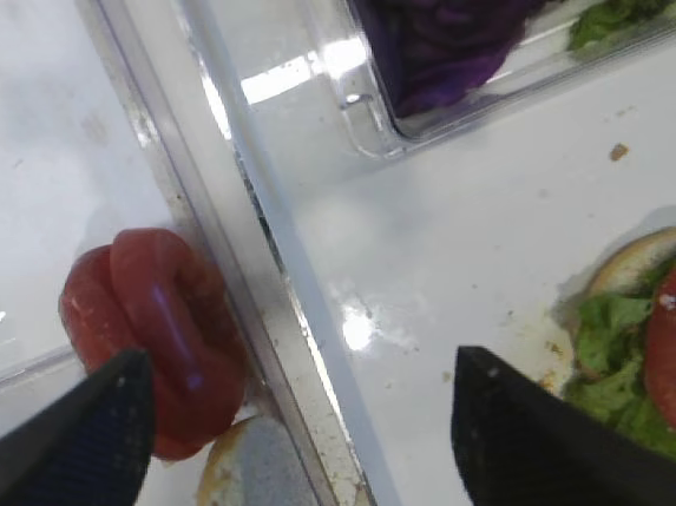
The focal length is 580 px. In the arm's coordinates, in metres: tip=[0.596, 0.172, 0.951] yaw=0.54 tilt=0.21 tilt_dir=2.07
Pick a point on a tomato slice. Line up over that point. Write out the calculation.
Tomato slice: pixel (654, 366)
Spot straight below the gripper: (297, 277)
Gap right in the image ~ 0.129 m
Gap up in the image ~ -0.027 m
Image right, in the arm's axes = (cos(yaw), sin(yaw)) = (cos(0.54), sin(0.54)) = (0.858, 0.514)
Image up, in the arm's axes = (-sin(yaw), cos(yaw)) = (-0.514, 0.858)
Move = gap right * image right + gap up * image up = 0.129 * (0.858, 0.514) + (-0.027) * (-0.514, 0.858) = (0.125, 0.043) m
Goal = tip + move = (0.596, 0.172) + (0.125, 0.043) = (0.721, 0.215) m
Distance to move = sqrt(0.125**2 + 0.043**2) = 0.132 m
Lined up already (within 0.02 m)? 0.132 >= 0.02, so no
